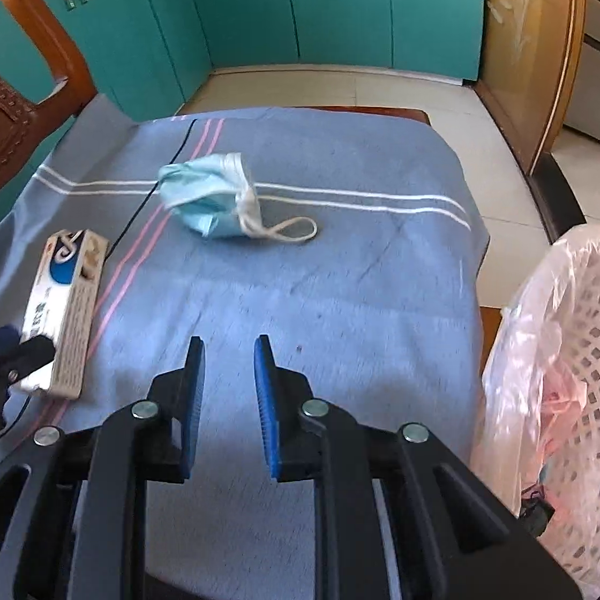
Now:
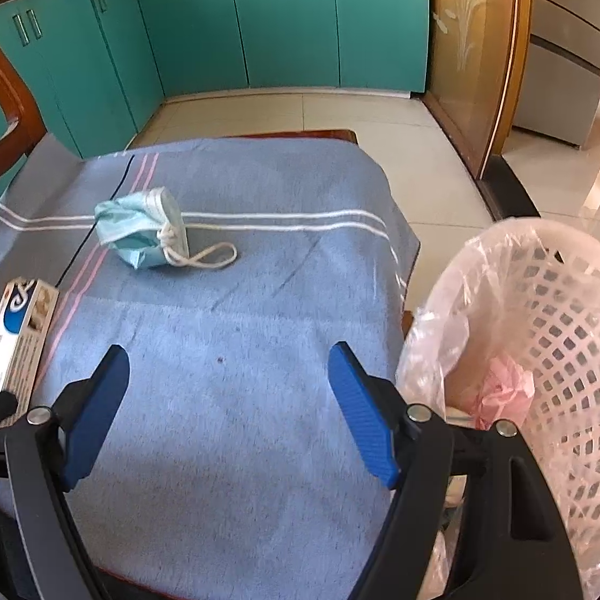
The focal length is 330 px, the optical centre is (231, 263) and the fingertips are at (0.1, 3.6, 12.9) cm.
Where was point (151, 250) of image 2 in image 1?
[224, 217]
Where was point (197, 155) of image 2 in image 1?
[266, 123]
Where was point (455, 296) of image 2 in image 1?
[547, 299]
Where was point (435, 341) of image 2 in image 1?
[533, 345]
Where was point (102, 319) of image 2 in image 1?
[162, 295]
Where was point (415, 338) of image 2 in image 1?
[516, 340]
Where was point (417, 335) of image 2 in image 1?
[518, 337]
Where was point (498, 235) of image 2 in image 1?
[581, 239]
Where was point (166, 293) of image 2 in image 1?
[238, 269]
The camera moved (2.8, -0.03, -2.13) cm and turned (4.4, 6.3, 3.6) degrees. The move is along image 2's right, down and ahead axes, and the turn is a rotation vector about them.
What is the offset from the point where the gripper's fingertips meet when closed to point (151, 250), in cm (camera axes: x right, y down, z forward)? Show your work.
In image 1: (224, 217)
Lens distortion: small
With the camera's turn undone = (224, 217) rotated by (-4.4, -6.3, -3.6) degrees = (186, 244)
Parallax in x = 186 - 151 = 35 px
Pixels from centre = 186 - 231 = -45 px
Depth = (focal length · move right - pixels from centre · move ahead) / parallax = (330 · 2.8 - (-45) · (-2.13)) / 35 = (924 - 95.85) / 35 = 828.15 / 35 = 23.7 cm
Right of the camera ≈ -5.9 cm
Down from the camera ≈ -0.9 cm
Offset = (right, down, depth) - fingertips = (-5.9, -0.9, 23.7) - (0.1, 3.6, 12.9) = (-6.0, -4.5, 10.8) cm
Between the fingers? no
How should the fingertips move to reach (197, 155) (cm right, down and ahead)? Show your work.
In image 1: (266, 123)
Lens distortion: too large to triangulate
Depth ≈ 33.0 cm
Right of the camera ≈ -3.6 cm
Down from the camera ≈ -11.2 cm
Offset = (right, down, depth) - fingertips = (-3.6, -11.2, 33.0) - (0.1, 3.6, 12.9) = (-3.7, -14.8, 20.1) cm
Between the fingers? no
